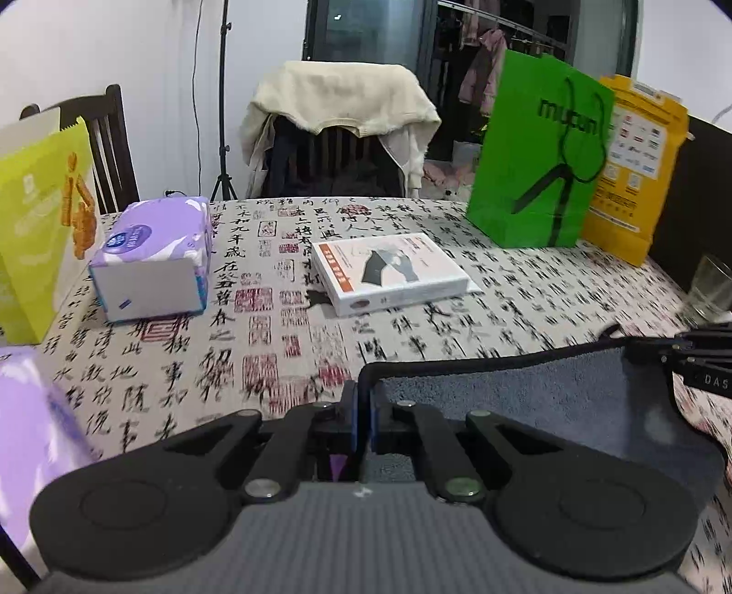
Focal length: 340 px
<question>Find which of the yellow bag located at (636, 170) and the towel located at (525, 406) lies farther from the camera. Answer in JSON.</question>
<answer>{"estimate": "yellow bag"}</answer>
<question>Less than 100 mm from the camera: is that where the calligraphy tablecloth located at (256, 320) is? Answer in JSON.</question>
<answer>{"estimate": false}</answer>
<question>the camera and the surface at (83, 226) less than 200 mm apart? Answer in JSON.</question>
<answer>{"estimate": false}</answer>
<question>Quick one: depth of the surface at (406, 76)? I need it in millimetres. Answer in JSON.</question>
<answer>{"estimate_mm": 1018}</answer>
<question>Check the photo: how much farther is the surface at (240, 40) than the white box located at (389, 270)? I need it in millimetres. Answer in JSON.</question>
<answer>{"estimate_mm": 772}</answer>
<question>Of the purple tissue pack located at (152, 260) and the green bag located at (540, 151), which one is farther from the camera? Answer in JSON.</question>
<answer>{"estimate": "green bag"}</answer>
